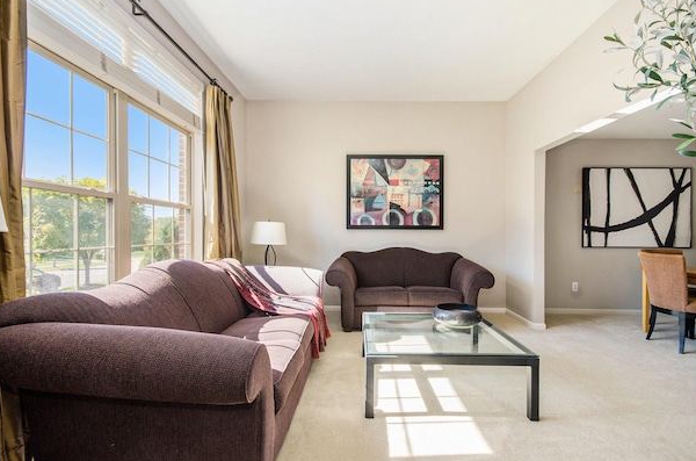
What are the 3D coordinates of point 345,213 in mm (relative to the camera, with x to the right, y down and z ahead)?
(-33, -226, 4437)

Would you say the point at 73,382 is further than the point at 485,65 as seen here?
No

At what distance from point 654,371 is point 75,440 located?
3.61 meters

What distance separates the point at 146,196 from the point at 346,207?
2.36 m

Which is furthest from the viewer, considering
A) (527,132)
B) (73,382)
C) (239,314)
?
(527,132)

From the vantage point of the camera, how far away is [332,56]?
3.30m

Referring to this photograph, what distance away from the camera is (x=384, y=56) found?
3.28m

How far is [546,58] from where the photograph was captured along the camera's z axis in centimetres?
329

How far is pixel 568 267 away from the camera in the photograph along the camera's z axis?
438 cm

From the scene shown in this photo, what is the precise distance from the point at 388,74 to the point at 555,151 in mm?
2491

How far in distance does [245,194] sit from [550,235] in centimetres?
408

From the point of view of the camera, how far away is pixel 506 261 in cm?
437

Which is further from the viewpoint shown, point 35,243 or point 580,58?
point 580,58

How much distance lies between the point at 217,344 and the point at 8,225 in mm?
1014

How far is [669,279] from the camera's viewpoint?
3.00 metres

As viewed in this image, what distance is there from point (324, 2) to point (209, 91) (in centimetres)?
141

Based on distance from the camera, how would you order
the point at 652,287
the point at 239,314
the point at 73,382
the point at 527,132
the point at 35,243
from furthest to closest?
the point at 527,132 > the point at 652,287 > the point at 239,314 > the point at 35,243 > the point at 73,382

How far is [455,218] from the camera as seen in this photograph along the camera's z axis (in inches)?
174

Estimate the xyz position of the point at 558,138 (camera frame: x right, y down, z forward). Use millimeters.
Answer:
(2094, -908, 3304)

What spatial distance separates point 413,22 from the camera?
108 inches

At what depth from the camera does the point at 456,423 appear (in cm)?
183

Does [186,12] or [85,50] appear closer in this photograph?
[85,50]

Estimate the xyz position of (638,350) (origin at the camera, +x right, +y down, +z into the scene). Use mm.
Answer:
(2642, 1087, 2971)
